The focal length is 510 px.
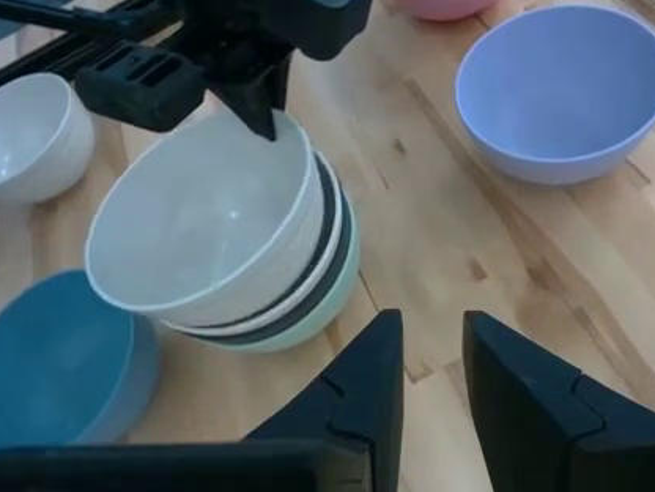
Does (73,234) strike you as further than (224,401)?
Yes

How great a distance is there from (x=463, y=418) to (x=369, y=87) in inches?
12.96

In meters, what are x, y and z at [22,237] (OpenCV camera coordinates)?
(-0.319, -0.009, 0.588)

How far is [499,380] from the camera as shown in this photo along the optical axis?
8.1 centimetres

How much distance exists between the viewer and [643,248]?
0.340 meters

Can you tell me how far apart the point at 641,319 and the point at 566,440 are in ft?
1.049

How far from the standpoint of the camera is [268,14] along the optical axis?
260 mm

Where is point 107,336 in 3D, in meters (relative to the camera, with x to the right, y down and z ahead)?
(-0.183, 0.076, 0.459)

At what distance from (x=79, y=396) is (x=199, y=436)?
0.115 metres

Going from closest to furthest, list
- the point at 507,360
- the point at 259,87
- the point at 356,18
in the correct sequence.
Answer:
the point at 507,360
the point at 356,18
the point at 259,87

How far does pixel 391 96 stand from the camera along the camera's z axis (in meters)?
0.495

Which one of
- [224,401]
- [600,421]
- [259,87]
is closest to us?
[600,421]

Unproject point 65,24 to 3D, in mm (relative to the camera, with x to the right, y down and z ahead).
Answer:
(-312, -267, 660)

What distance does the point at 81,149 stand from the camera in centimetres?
56.7

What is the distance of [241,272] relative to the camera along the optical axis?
0.274 m

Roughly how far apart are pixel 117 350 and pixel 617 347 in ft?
1.283

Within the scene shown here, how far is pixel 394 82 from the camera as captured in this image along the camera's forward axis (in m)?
0.502

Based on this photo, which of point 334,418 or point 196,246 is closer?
point 334,418

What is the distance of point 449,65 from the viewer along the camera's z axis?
486 millimetres

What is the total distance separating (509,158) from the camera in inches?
13.14

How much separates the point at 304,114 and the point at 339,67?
0.067 metres

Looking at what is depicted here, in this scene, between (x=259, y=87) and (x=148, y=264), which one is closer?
(x=259, y=87)

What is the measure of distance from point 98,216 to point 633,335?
35.5cm
